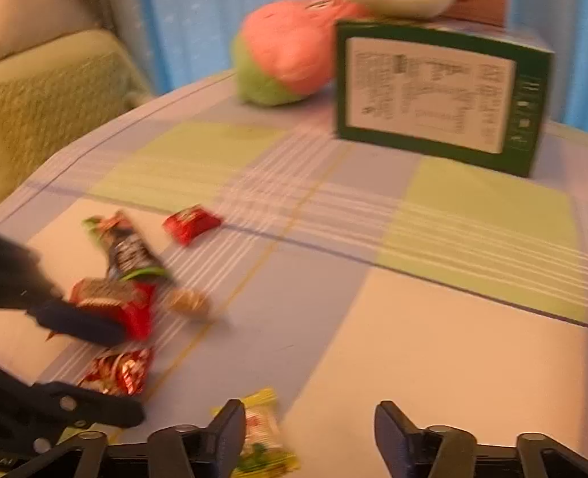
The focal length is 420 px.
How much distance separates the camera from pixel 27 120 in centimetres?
99.7

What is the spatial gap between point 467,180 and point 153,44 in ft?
4.15

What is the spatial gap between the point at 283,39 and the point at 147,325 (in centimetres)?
37.2

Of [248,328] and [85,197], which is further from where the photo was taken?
[85,197]

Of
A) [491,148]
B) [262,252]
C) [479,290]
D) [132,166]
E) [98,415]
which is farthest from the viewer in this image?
[132,166]

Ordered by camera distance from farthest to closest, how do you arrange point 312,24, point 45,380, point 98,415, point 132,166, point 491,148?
point 312,24
point 132,166
point 491,148
point 45,380
point 98,415

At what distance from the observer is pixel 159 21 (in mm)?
1211

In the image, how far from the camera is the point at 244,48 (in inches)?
19.87

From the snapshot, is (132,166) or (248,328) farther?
(132,166)

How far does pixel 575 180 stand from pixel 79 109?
3.881ft

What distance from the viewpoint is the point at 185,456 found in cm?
7.8

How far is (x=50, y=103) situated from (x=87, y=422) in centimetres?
114.7

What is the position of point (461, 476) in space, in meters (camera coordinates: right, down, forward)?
(0.032, 0.044, 0.068)

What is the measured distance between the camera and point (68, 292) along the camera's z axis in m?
0.28

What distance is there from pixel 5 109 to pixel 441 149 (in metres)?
1.16

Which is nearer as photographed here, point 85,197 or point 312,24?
point 85,197

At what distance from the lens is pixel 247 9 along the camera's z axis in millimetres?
957

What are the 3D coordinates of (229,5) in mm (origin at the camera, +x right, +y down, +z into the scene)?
(-168, -618, 1001)

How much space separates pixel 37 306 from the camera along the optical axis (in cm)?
18.6

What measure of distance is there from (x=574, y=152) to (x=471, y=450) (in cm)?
47.8

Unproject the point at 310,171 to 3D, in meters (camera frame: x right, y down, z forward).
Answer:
(0.015, -0.061, 0.384)

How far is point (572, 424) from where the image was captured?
171 mm

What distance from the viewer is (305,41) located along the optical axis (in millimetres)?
452
